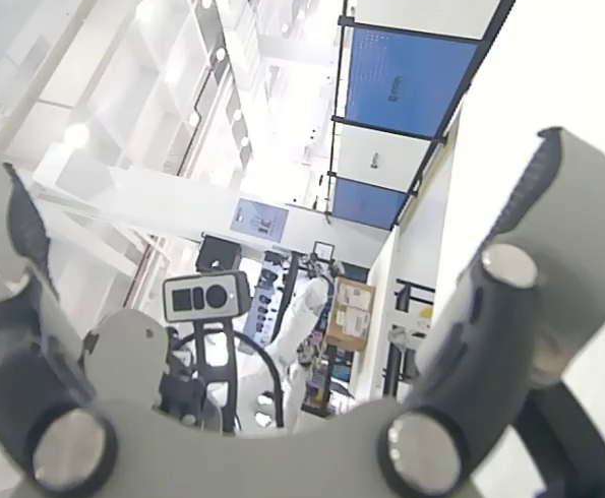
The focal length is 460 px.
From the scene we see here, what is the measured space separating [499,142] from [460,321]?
0.447m

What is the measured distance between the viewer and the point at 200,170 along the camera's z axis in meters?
5.573

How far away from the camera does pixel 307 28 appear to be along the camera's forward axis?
17.723 ft

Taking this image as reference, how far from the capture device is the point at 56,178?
347.0 centimetres

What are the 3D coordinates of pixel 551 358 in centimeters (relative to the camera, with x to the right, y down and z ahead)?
(4.1, 1.6, 8.4)

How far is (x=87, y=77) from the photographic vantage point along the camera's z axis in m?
3.412

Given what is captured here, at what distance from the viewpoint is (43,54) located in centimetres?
338.0

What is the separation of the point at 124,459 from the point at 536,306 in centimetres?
6.4

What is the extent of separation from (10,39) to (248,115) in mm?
2975

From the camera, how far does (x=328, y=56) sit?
5399 millimetres

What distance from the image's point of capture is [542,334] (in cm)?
8.3

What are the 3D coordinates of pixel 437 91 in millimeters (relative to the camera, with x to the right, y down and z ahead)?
(996, -1174, 3207)

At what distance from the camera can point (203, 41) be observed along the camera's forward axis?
4872mm

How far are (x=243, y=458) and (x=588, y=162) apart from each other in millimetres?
76

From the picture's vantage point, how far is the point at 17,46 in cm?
325.6

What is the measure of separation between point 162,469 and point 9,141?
4106mm

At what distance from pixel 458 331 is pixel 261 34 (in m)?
5.989

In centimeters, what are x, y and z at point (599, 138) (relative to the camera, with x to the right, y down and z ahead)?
(18.4, -7.1, 28.0)
